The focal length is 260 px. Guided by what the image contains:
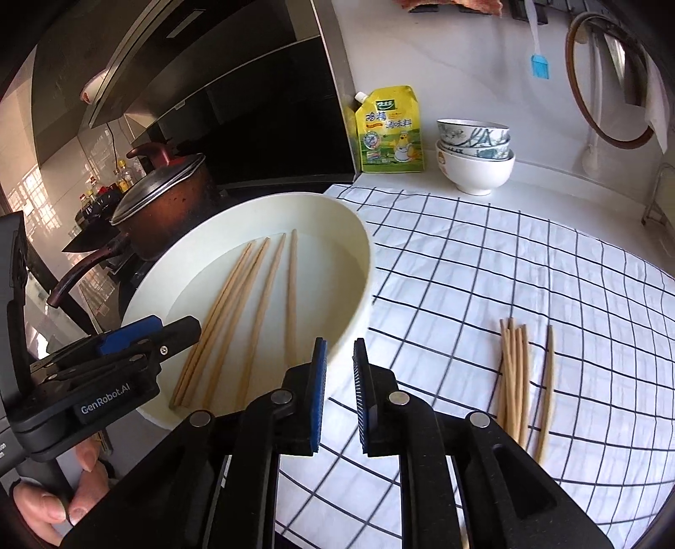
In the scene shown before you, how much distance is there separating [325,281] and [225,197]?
0.286 metres

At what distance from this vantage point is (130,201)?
0.269m

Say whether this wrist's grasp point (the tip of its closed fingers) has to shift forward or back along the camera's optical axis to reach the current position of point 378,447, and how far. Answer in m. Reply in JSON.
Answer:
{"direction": "back", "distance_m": 0.065}

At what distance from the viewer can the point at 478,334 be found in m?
0.217

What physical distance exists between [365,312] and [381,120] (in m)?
0.421

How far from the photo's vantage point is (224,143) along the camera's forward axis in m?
0.529

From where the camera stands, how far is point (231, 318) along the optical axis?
10.33 inches

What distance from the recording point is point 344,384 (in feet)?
0.711

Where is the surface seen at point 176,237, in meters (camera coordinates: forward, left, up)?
(0.317, 0.235, 0.074)

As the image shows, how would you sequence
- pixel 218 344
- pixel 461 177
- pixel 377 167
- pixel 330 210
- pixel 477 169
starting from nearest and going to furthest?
pixel 218 344
pixel 330 210
pixel 477 169
pixel 461 177
pixel 377 167

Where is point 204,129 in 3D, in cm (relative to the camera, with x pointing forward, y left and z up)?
(51.2, 34.8, 41.0)

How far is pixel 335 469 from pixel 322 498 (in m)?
0.028

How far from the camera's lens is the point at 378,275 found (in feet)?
0.967

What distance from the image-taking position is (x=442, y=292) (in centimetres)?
25.8

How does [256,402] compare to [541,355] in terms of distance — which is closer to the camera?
[256,402]

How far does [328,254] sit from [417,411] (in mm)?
242

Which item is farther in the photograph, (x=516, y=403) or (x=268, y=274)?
(x=268, y=274)

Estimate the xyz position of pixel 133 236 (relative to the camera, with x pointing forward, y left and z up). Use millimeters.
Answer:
(289, 304, 76)

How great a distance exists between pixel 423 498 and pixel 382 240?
12.33 inches

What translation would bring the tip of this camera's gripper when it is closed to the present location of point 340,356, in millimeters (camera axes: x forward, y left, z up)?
(26, 0, -5)

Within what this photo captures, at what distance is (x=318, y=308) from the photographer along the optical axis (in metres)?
0.249

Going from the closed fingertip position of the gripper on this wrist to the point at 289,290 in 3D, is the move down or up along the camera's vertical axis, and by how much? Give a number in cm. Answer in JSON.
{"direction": "up", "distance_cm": 3.4}

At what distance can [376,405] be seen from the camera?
76 mm

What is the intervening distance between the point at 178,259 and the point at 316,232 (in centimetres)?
19.6

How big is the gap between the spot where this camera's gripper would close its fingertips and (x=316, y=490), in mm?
123

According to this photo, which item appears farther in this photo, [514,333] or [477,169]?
[477,169]

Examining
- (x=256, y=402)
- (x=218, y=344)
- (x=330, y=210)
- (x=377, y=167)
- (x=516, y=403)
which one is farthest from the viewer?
(x=377, y=167)
